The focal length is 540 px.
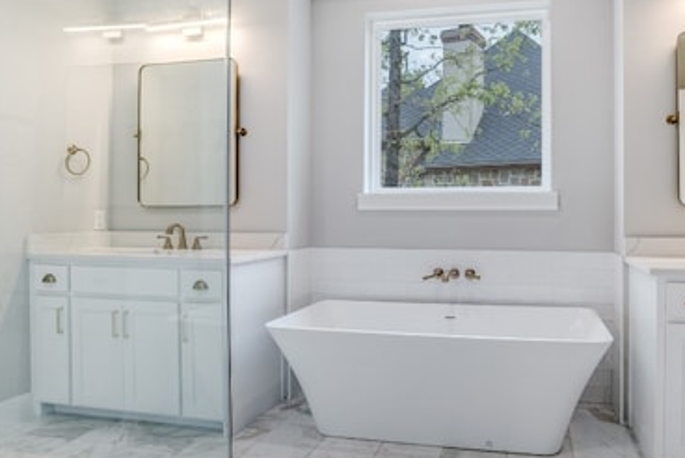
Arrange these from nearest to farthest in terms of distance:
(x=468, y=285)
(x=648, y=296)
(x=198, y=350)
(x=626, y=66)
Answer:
(x=198, y=350) → (x=648, y=296) → (x=626, y=66) → (x=468, y=285)

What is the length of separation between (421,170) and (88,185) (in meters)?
1.99

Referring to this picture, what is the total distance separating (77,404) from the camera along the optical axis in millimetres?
1942

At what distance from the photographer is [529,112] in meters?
3.18

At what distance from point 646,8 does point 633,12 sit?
67 millimetres

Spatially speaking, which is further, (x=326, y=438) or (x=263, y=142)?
(x=263, y=142)

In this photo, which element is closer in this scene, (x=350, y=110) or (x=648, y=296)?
(x=648, y=296)

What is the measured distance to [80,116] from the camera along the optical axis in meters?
1.99

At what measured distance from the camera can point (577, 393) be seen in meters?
2.24

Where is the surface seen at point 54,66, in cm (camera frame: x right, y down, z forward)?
(-97, -56, 207)

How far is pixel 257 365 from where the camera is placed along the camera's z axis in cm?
314

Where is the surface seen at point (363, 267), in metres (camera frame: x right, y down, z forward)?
(0.16, 0.24, 3.41)

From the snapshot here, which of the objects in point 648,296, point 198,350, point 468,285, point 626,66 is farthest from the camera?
point 468,285

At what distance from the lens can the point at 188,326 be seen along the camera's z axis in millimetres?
1758

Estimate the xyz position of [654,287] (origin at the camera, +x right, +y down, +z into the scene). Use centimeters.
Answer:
(134, 25, 213)

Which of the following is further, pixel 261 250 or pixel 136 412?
pixel 261 250

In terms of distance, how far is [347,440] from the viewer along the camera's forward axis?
2.70 metres

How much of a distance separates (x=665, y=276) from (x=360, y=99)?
209 cm

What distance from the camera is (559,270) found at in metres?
3.00

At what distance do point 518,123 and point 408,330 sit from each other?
4.68ft

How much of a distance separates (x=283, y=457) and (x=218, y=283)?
4.16 ft

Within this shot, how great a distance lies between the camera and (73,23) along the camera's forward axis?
2.06 metres

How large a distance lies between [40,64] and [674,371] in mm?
2690
